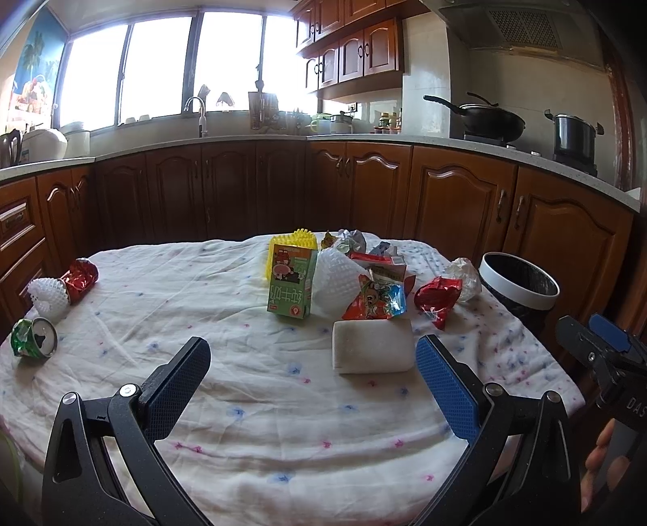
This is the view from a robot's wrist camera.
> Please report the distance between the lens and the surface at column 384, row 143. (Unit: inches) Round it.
39
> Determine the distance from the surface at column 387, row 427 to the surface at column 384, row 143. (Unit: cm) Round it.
110
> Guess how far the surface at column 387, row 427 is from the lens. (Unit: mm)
166
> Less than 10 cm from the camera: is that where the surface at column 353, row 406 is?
no
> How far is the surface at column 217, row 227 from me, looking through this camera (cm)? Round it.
150
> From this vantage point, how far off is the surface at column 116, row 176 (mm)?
1045
